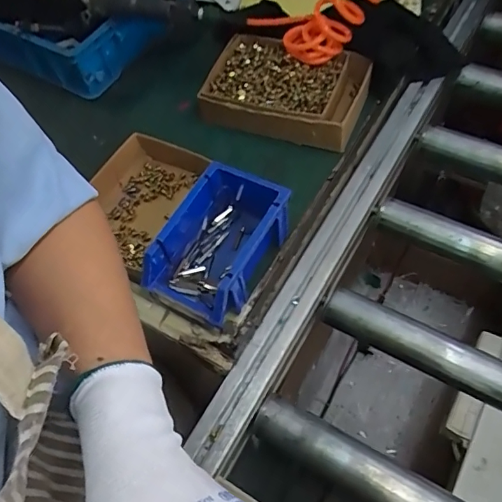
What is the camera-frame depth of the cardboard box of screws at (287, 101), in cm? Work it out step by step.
Edge pixels: (207, 75), (363, 106)
True size parallel to the image plane ≈ 22.2 cm
Apparent size = √((363 - 207)² + (106 - 75)²) = 159 px
Focal length ≈ 470 px
Depth = focal length × true size / apparent size = 470 × 22.2 / 159 = 65.6 cm
